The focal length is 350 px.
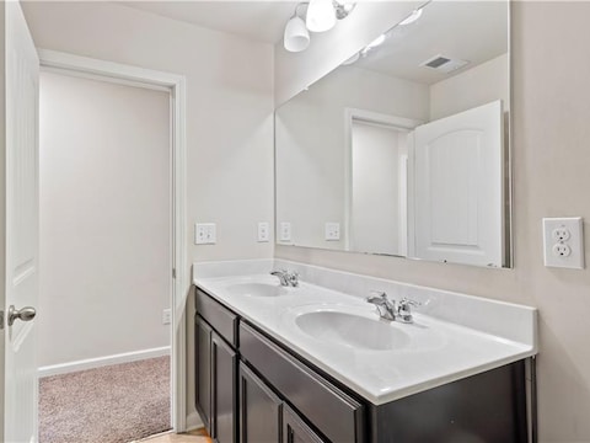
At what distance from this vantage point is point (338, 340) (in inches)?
51.2

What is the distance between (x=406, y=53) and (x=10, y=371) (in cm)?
171

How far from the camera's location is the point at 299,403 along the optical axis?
94 centimetres

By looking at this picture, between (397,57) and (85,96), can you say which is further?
(85,96)

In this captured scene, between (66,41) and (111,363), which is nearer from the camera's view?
(66,41)

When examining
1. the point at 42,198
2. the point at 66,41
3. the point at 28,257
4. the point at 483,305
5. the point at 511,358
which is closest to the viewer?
the point at 511,358

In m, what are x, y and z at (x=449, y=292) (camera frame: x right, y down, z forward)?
(0.50, 0.23, 1.18)

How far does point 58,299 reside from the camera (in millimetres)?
2496

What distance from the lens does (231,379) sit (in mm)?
1385

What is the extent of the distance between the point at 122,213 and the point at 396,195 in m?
2.25

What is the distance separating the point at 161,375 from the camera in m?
2.51

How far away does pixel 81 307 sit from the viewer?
258 centimetres

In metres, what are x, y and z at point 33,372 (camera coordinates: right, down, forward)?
(-1.15, 0.66, 1.45)

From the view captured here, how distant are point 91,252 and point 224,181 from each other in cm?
141

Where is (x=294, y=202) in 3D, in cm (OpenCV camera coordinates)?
(-1, -11, 206)

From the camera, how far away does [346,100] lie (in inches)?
66.0

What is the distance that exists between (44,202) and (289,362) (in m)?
2.42

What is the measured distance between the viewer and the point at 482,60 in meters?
1.11

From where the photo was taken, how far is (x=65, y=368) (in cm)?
248

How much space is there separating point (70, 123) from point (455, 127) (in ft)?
8.72

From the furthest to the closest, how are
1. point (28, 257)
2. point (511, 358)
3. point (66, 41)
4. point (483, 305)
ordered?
point (66, 41)
point (28, 257)
point (483, 305)
point (511, 358)

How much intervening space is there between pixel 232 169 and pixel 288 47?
727 millimetres

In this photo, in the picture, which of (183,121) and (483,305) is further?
(183,121)
